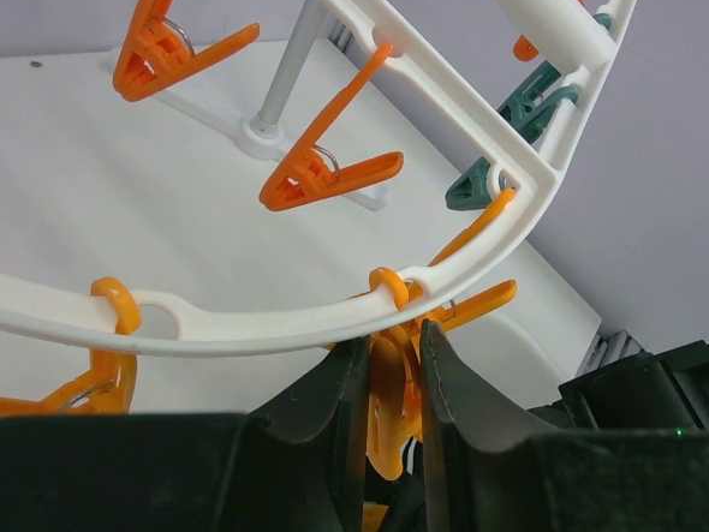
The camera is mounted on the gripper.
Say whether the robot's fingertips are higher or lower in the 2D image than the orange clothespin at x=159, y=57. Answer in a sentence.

In the 2D image, the robot's fingertips appear lower than the orange clothespin at x=159, y=57.

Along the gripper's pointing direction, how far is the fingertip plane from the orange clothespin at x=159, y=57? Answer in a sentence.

Along the tool axis, the orange clothespin at x=159, y=57 sits beyond the tool tip by 7.5 centimeters.

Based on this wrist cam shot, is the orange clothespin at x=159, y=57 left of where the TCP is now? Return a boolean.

true

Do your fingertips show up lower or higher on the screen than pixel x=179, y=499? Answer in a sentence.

In the photo, the fingertips appear higher than pixel x=179, y=499.

